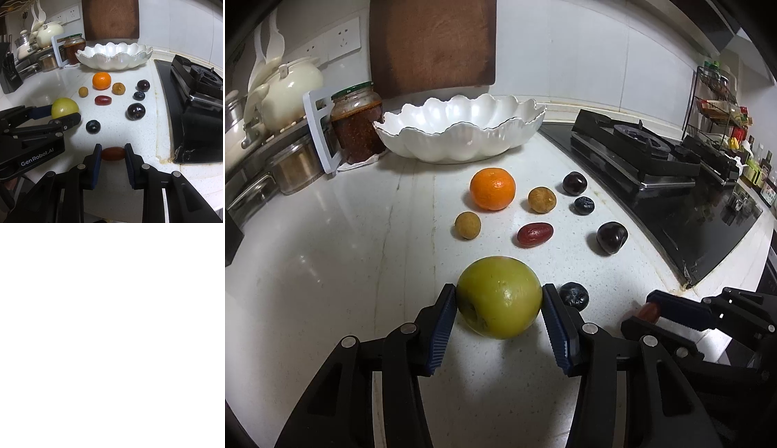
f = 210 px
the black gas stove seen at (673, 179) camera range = 25cm
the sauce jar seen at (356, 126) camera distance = 26cm
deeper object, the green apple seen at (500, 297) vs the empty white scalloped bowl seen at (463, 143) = the empty white scalloped bowl
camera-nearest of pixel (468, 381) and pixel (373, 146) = pixel (468, 381)
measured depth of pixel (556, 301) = 10cm
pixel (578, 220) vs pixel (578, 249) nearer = pixel (578, 249)
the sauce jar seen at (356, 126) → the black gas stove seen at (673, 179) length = 54cm
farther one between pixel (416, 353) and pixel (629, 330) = pixel (629, 330)
